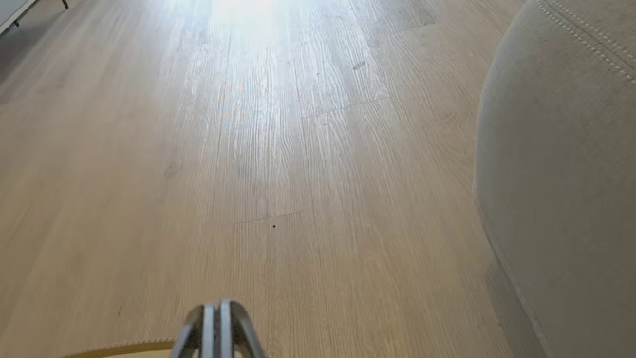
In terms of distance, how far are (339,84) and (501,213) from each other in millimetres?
680

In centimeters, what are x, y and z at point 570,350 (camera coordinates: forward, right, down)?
(39.3, 19.1, 13.4)

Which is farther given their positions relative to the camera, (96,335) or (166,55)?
(166,55)

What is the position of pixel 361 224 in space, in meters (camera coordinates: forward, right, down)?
(0.760, 0.065, 0.073)

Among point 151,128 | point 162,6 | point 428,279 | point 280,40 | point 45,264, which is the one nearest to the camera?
point 428,279

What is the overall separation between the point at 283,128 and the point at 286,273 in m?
0.410

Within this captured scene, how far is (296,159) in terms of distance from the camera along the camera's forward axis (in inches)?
36.70

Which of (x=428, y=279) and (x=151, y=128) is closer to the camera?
(x=428, y=279)

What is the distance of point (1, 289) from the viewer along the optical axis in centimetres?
77.7

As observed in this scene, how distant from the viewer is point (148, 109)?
1.251m

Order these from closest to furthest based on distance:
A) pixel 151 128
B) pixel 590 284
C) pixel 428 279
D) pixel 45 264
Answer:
pixel 590 284 → pixel 428 279 → pixel 45 264 → pixel 151 128

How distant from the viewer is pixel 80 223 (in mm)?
896

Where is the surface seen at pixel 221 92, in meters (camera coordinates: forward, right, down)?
(1.227, -0.250, -0.224)

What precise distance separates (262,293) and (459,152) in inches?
16.23

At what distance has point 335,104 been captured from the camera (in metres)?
1.062

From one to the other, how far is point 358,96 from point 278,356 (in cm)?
63.6

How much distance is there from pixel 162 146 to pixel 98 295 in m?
0.446

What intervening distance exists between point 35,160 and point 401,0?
3.590 ft

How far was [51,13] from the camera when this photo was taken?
2.427 metres

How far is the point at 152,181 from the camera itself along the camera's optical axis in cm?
96.6

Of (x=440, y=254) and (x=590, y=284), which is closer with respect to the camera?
(x=590, y=284)

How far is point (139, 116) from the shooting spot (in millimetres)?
1227

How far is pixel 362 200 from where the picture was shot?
80.5 cm
